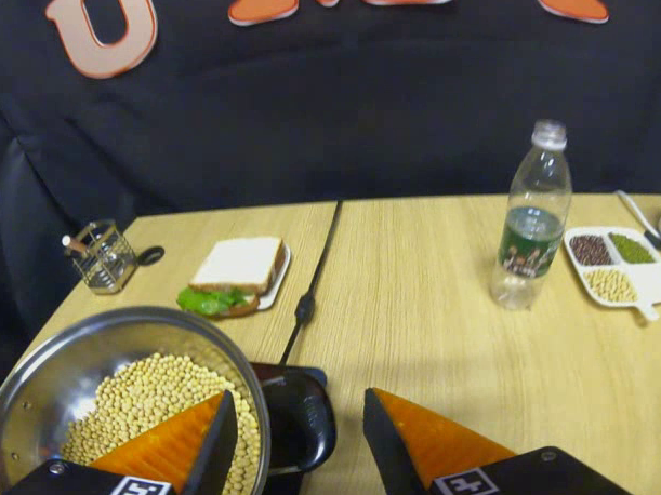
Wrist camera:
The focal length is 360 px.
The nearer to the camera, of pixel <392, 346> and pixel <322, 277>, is pixel <392, 346>.
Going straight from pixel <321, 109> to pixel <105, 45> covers 39.6 centimetres.
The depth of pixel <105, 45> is 39.3 centimetres.
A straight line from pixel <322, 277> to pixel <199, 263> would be 18.3 centimetres long.
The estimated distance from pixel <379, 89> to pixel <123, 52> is 41.9 centimetres.
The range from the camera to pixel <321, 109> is 48.2 centimetres.
